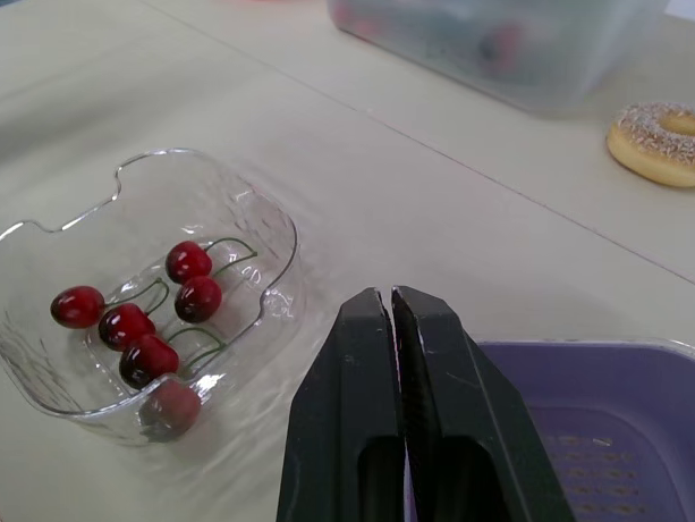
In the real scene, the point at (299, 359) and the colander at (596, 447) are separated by 169 mm, point to point.
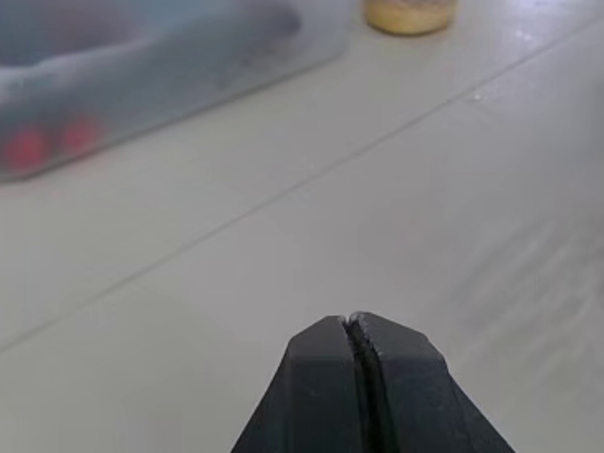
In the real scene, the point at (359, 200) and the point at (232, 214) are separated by 78 mm, point to point.
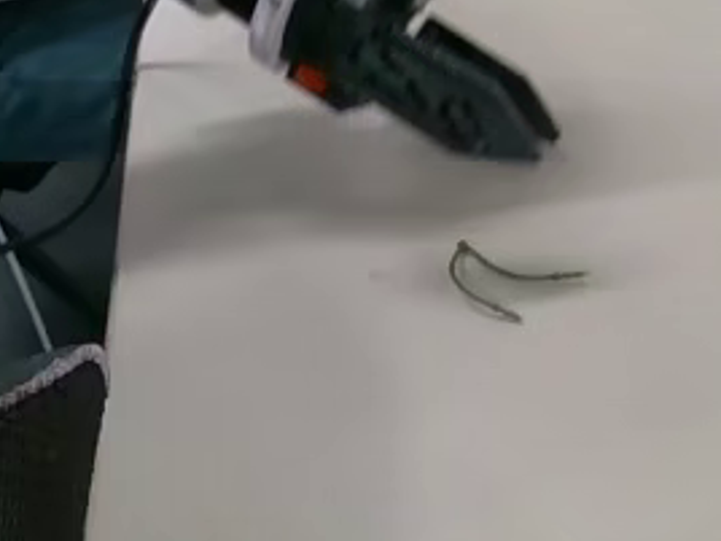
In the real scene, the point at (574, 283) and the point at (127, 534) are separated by 180 mm, point to point.
